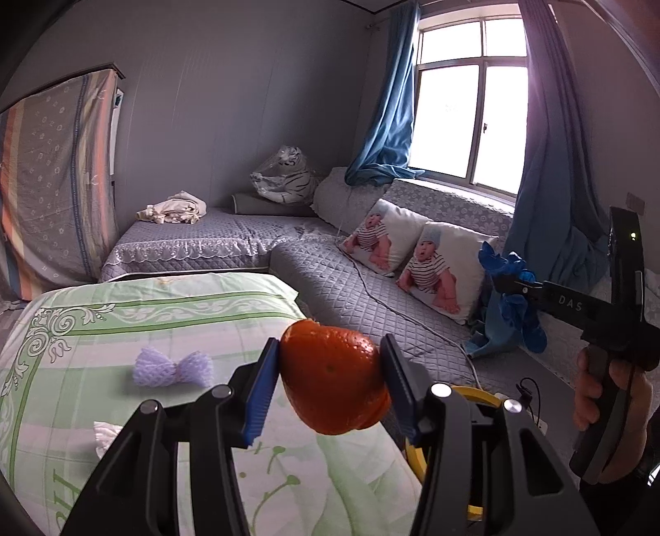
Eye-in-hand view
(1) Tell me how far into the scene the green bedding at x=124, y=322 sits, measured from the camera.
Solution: 37.4 centimeters
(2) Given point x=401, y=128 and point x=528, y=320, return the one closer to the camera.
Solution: Point x=528, y=320
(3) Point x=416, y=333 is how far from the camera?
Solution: 76.8 centimeters
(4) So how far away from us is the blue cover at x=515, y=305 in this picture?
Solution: 18.0 centimeters
